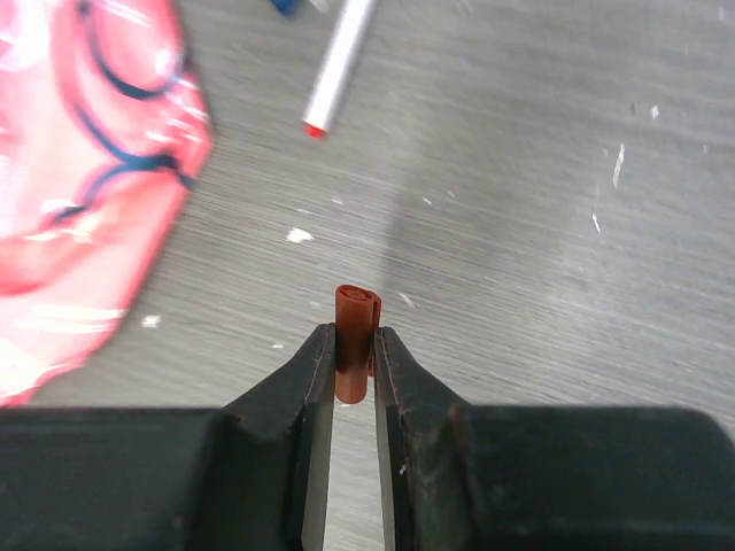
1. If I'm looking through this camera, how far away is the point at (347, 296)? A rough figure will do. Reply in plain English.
Close to 138 mm.
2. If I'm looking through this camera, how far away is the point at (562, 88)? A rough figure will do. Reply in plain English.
Close to 197 mm.
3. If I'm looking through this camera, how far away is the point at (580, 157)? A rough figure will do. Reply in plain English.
Close to 201 mm.
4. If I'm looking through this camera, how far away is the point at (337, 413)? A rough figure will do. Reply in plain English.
Close to 253 mm.
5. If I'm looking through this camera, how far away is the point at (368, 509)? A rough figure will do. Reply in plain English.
Close to 261 mm.
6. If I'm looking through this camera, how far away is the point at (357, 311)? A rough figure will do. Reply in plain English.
Close to 137 mm.
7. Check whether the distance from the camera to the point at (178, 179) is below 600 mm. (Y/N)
Y.
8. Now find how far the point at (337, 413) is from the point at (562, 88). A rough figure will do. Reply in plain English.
Around 197 mm, point to point.
